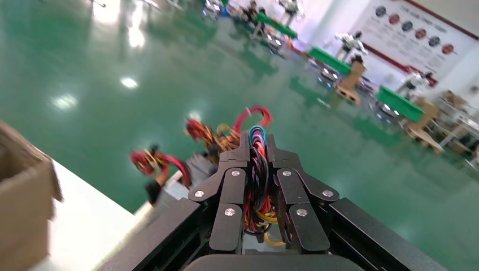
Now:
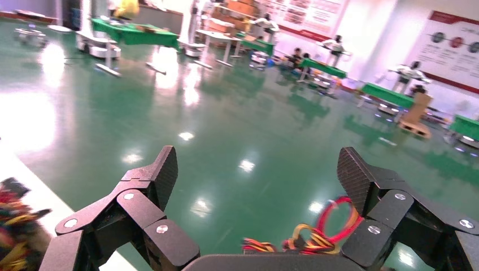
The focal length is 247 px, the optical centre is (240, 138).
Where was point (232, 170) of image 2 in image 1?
[180, 119]
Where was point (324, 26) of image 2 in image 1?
out of view
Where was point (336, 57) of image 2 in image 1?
[290, 16]
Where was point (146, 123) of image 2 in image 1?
[82, 60]
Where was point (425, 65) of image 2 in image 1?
[365, 37]
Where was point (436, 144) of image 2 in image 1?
[363, 110]
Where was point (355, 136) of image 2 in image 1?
[298, 97]
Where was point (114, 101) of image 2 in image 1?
[41, 30]
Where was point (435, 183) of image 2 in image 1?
[355, 141]
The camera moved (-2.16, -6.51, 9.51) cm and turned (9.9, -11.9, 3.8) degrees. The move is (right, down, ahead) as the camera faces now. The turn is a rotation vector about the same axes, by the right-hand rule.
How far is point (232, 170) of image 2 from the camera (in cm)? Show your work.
Same point in image 1: (180, 119)
Lens distortion: small
With the camera's turn undone = (180, 119) rotated by (-9.9, 11.9, -3.8) degrees = (233, 164)
Shift in y = 164 - 170 = -6 px, too small to triangulate
Depth ≈ 218.9 cm
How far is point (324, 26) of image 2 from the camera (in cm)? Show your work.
Same point in image 1: out of view, so can't triangulate
Depth ≈ 624.9 cm
